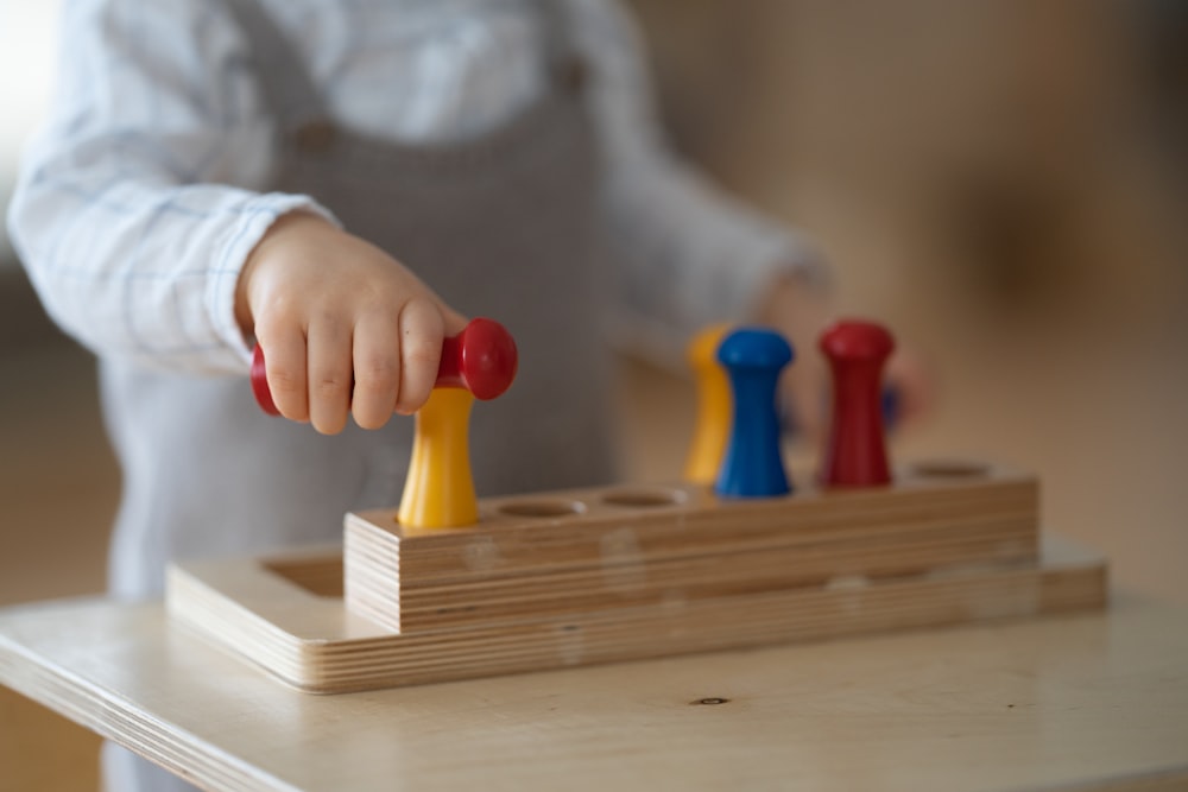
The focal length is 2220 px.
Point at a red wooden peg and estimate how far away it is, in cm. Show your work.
Location: (456, 367)
Endpoints: (252, 386), (516, 355)
Span in pixels = sqrt((516 - 252)^2 + (386 - 355)^2) = 266 px
Physical span ≈ 7.5 cm
Depth = focal length * physical span / span in pixels = 2220 * 7.5 / 266 = 62.6 cm
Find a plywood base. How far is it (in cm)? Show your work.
Location: (374, 653)
Endpoints: (175, 618), (1101, 596)
Span in pixels = sqrt((1101 - 175)^2 + (618 - 596)^2) = 926 px
Physical span ≈ 27.9 cm
Depth = focal length * physical span / span in pixels = 2220 * 27.9 / 926 = 66.9 cm
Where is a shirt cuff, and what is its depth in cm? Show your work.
Location: (238, 257)
Endpoints: (219, 335), (280, 192)
Span in pixels = sqrt((280 - 219)^2 + (335 - 192)^2) = 155 px
Physical span ≈ 4.7 cm
Depth = focal length * physical span / span in pixels = 2220 * 4.7 / 155 = 67.3 cm
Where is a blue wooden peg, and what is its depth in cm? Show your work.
Location: (753, 414)
Endpoints: (752, 496), (756, 329)
Span in pixels = sqrt((756 - 752)^2 + (496 - 329)^2) = 167 px
Physical span ≈ 5.3 cm
Depth = focal length * physical span / span in pixels = 2220 * 5.3 / 167 = 70.5 cm
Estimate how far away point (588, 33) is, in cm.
92.4
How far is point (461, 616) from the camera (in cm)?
63.8
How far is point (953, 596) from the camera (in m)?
0.696
